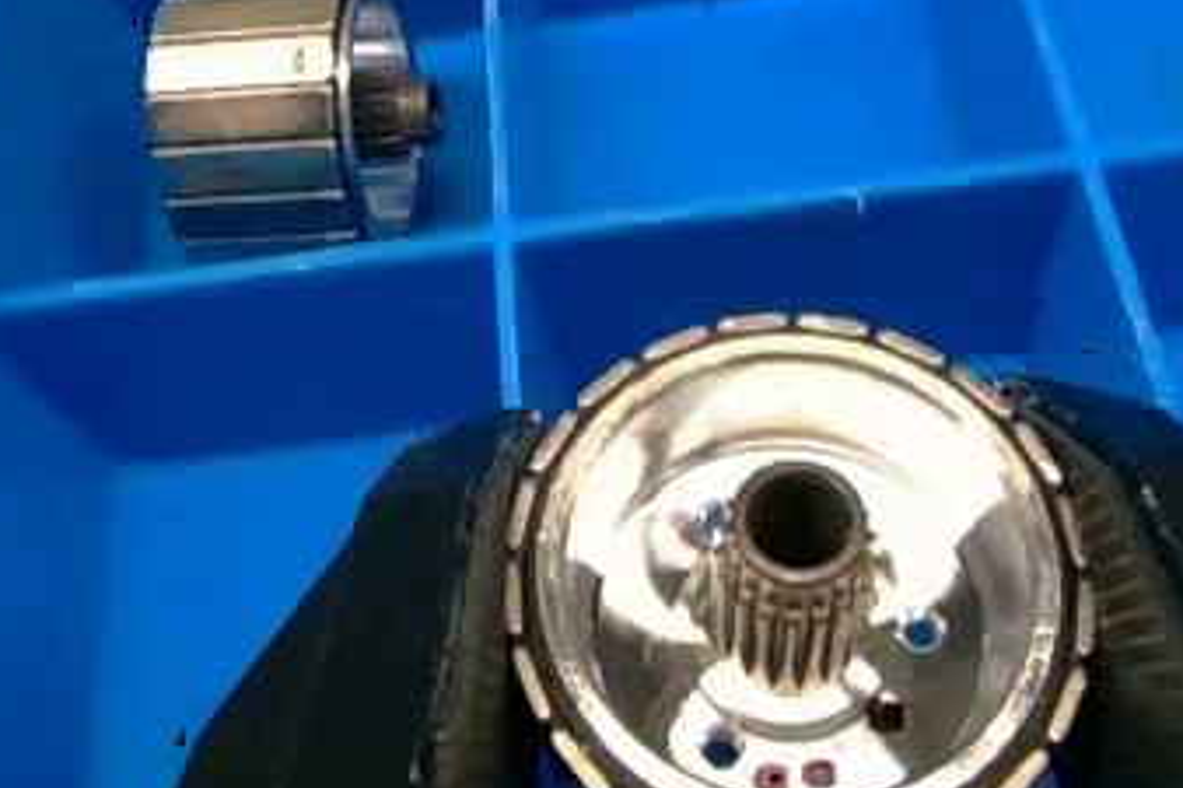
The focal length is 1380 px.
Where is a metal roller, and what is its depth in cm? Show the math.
Location: (288, 99)
Edge pixels: (147, 120), (436, 89)
Span in the image = √((436 − 147)² + (120 − 89)²) = 291 px
True span ≈ 2.9 cm
Distance from the camera = focal length × true span ÷ span in the image = 1380 × 2.9 ÷ 291 = 13.8 cm
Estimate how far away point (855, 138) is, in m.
0.160
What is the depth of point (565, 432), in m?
0.101
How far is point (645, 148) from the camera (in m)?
0.161
